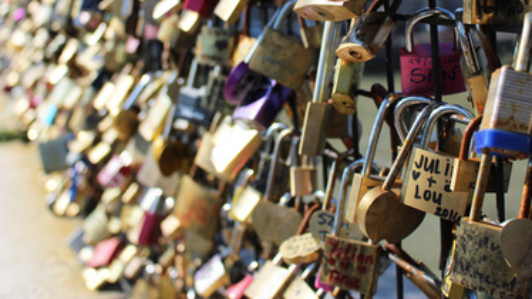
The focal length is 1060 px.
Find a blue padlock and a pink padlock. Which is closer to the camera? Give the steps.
Blue padlock: pixel (512, 103), depth: about 50.6 cm
Pink padlock: pixel (424, 61), depth: about 63.1 cm
Depths: 50.6 < 63.1
Closer: blue padlock
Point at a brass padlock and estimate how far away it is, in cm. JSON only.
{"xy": [387, 201], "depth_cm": 59.8}
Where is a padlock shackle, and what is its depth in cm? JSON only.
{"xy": [377, 131], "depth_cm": 62.7}
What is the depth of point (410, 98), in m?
0.619
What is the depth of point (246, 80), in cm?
76.7
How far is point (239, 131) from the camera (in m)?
0.796
